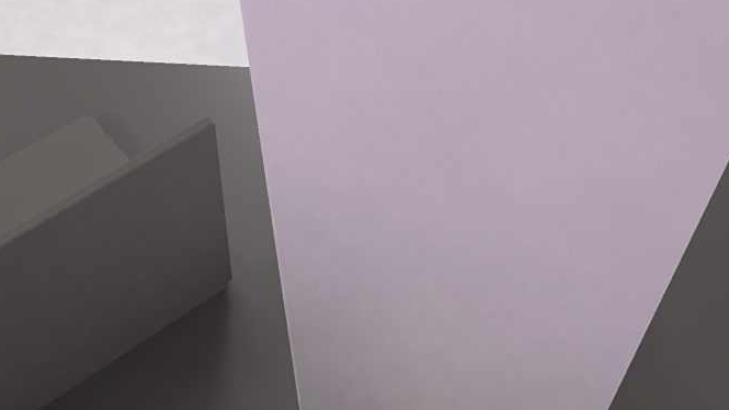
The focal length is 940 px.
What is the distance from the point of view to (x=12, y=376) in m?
0.66

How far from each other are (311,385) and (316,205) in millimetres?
177

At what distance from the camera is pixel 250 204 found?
84.3cm

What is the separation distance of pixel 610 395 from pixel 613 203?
0.15m

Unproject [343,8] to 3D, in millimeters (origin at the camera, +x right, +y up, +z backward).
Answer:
(-7, 64, -306)

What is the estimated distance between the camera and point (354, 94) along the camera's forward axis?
337mm

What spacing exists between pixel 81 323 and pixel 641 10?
504mm

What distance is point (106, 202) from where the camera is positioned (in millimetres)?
581

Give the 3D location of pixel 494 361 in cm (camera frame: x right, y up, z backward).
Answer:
(6.5, -7.8, -46.8)

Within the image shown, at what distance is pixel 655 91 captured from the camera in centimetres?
30.5

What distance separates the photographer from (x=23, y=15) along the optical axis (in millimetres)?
2323

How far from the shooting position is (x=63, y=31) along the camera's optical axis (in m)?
2.29

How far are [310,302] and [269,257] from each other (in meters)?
0.35

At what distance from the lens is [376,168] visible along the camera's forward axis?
368 millimetres

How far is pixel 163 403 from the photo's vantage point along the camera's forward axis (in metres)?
0.73

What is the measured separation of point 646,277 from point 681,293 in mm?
429

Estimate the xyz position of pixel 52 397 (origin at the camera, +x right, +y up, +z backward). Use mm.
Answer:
(-244, -150, -723)
